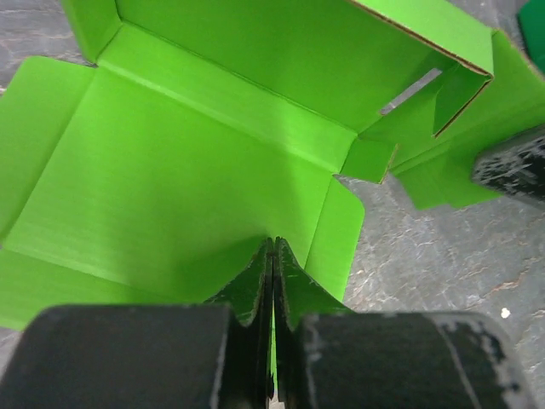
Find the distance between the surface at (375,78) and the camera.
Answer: 13.1 cm.
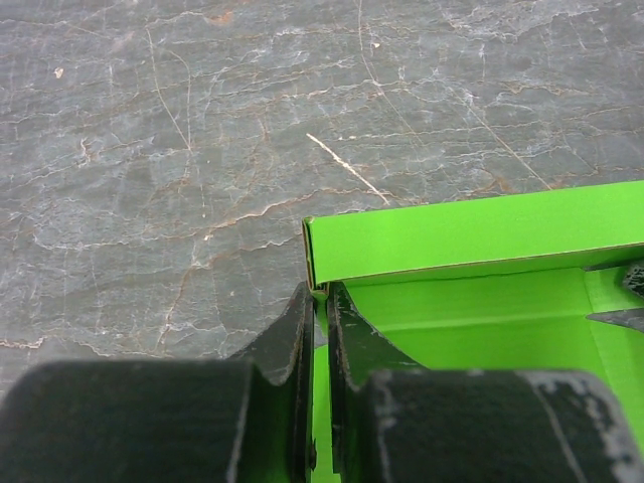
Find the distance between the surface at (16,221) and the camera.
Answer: 23.7 cm.
